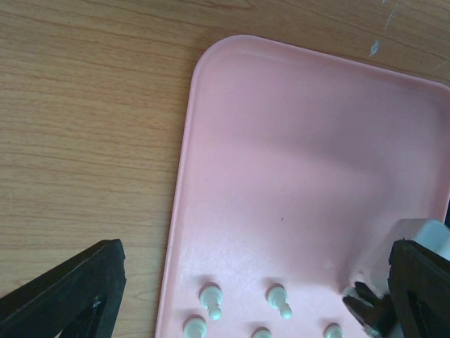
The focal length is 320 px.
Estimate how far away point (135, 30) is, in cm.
18.9
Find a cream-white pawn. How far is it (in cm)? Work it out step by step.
Location: (277, 297)
Endpoints: (274, 286), (283, 318)
Apparent size = √((283 - 274)² + (318 - 286)²) = 33 px
Real size ≈ 2.3 cm
Depth = focal length · real size / apparent size = 320 · 2.3 / 33 = 22.3 cm
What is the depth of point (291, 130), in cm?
22.4
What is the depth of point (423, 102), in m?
0.253
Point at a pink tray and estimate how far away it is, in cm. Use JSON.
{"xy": [312, 148], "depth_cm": 23.1}
